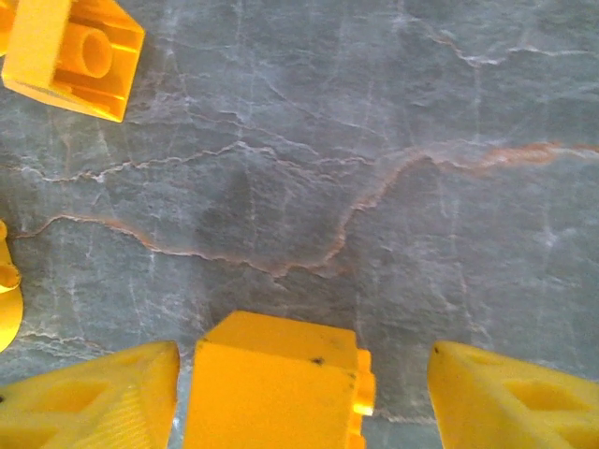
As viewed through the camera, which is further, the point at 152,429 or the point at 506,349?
the point at 506,349

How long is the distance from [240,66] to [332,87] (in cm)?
3.1

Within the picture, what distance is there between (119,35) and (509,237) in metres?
0.135

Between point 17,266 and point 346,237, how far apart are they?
11.3 cm

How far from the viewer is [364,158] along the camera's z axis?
4.41 inches

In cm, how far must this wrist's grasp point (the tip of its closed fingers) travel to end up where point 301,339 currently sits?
0.5

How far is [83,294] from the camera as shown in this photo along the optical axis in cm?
12.1

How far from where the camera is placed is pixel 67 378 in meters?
0.071

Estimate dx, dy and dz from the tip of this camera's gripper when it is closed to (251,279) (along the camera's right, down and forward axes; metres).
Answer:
(-0.017, -0.017, 0.022)

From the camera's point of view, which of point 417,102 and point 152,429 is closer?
point 152,429

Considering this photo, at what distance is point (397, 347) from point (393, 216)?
40 mm

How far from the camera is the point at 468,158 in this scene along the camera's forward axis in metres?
0.109

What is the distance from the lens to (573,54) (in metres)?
0.106

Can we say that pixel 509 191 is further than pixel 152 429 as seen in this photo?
Yes

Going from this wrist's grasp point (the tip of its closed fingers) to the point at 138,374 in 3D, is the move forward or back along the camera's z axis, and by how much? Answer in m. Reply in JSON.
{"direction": "back", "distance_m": 0.020}

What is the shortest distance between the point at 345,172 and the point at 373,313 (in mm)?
44

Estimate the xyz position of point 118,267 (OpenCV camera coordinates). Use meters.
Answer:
(-0.061, 0.015, 0.120)

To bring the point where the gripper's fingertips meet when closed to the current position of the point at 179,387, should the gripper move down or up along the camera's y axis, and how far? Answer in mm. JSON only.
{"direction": "down", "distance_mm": 19}

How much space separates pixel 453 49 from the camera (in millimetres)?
109

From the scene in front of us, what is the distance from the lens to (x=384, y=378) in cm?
11.1

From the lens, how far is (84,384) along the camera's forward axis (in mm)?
70

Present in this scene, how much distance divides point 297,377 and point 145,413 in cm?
3.2

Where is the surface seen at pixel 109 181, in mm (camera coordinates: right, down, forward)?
(-65, -13, 121)

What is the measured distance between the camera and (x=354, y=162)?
112 millimetres

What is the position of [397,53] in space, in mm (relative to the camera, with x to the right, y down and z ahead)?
(29, -51, 111)
